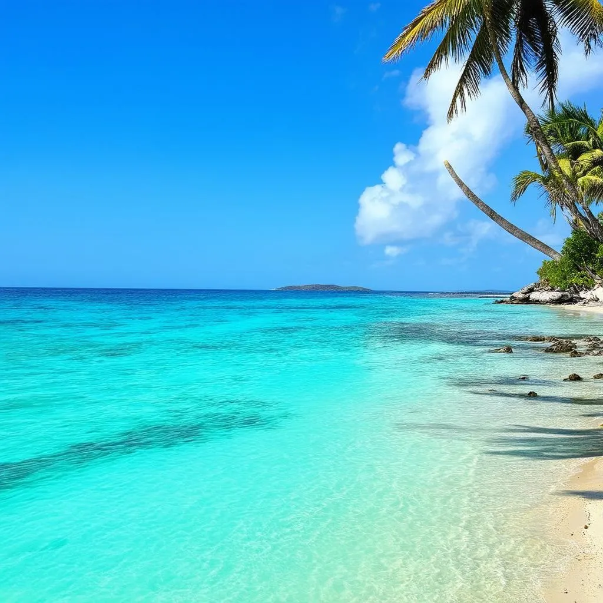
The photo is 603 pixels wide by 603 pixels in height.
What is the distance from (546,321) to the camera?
95.6ft

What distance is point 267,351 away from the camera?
59.5 ft

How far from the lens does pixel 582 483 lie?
5.23 m

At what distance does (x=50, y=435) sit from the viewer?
306 inches

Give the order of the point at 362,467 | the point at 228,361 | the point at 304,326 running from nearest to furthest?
the point at 362,467, the point at 228,361, the point at 304,326

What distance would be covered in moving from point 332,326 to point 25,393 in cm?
2019

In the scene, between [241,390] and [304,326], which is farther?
[304,326]

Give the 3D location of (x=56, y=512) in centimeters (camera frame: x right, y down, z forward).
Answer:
(-244, 209, 504)

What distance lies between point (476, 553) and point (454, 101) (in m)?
8.59

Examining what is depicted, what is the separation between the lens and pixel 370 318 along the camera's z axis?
3631 cm

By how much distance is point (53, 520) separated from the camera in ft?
15.9

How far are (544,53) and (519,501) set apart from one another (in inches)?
355

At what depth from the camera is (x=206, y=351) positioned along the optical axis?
18188 mm

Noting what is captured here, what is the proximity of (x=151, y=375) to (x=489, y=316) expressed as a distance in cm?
2895

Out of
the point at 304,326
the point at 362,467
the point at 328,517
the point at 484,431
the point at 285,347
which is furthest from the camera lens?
the point at 304,326

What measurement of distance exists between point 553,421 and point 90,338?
19424mm

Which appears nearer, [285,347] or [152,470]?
[152,470]

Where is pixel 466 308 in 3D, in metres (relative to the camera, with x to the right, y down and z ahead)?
(16.49, 0.74, 50.81)

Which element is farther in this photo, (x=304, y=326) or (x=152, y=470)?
(x=304, y=326)

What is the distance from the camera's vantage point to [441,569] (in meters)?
3.79

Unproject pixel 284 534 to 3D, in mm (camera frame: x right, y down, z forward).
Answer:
(-147, 2043, 4449)

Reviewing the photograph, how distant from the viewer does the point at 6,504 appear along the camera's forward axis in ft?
17.1

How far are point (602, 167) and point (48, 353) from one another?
2743cm
